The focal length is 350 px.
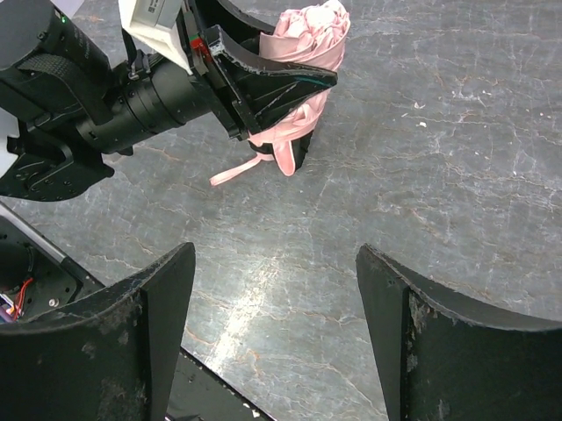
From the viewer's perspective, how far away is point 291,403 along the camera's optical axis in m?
0.338

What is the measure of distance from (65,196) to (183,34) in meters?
0.175

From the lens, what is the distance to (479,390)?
6.2 centimetres

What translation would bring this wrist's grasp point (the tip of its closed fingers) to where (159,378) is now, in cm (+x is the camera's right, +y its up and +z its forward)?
(-3.5, -3.4, -4.3)

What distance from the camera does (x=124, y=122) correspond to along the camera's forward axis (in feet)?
0.864

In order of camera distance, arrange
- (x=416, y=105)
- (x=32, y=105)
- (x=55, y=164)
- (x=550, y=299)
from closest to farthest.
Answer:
(x=32, y=105), (x=55, y=164), (x=550, y=299), (x=416, y=105)

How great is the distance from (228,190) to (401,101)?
230 millimetres

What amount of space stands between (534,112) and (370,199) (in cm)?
19.4

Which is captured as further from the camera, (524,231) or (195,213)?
(195,213)

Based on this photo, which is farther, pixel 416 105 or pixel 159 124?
pixel 416 105

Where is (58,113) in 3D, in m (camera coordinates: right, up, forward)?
(-0.155, 0.069, 0.238)

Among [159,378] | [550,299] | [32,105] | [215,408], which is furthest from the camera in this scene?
[215,408]

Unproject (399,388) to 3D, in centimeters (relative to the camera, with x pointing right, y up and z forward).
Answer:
(3.5, -5.1, 9.9)

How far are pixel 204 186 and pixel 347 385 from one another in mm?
274

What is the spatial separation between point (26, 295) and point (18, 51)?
354 millimetres

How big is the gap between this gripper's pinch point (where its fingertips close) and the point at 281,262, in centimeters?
23.4

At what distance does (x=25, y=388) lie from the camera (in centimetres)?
5.5

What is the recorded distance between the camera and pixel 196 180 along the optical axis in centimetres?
43.4

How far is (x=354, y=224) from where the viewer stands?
0.373m

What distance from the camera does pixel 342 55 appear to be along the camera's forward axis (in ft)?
0.935

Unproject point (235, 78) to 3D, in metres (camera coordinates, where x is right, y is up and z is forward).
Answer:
(-0.031, 0.094, 0.242)

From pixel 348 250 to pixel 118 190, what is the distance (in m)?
0.310

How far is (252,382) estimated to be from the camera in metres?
0.352

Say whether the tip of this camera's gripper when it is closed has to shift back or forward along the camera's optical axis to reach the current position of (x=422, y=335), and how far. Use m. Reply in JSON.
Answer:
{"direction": "back", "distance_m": 0.067}

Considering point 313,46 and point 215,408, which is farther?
point 215,408

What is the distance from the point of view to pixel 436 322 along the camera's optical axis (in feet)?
0.246

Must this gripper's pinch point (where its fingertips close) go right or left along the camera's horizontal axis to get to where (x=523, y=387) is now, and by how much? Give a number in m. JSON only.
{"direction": "right", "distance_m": 0.040}
